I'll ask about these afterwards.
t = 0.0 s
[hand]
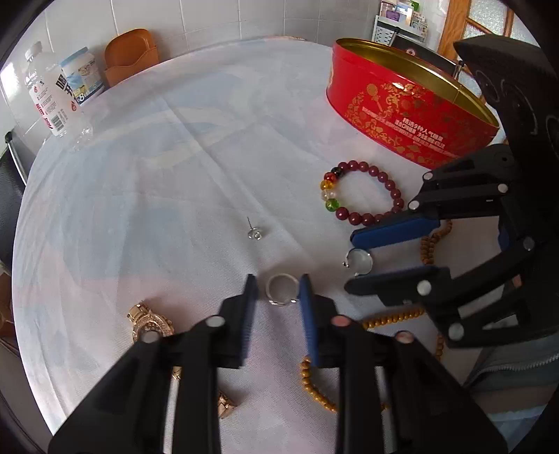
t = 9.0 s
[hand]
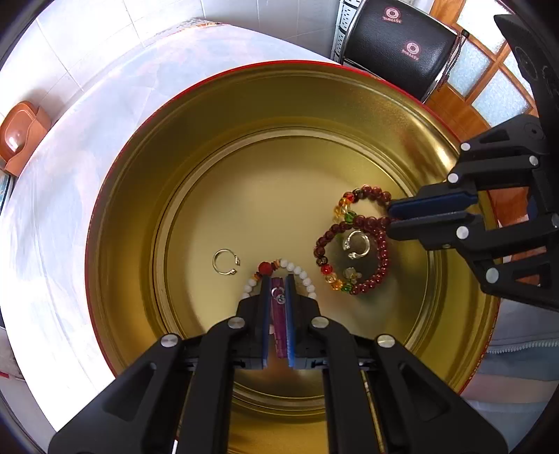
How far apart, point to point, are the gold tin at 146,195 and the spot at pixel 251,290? About 10.7 centimeters.
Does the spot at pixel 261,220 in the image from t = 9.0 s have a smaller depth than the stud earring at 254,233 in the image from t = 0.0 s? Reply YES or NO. NO.
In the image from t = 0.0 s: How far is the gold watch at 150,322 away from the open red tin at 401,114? About 26.7 centimeters.
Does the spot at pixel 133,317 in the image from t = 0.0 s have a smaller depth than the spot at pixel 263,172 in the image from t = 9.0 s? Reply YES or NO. YES.
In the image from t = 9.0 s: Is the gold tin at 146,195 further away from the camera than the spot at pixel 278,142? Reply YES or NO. NO.
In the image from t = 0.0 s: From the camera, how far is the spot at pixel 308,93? About 26.0 centimeters.
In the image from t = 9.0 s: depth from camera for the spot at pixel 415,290 About 15.7 centimeters.
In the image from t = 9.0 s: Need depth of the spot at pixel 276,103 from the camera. About 16.0 centimeters.
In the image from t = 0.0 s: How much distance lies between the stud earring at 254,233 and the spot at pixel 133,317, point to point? About 10.2 centimeters.
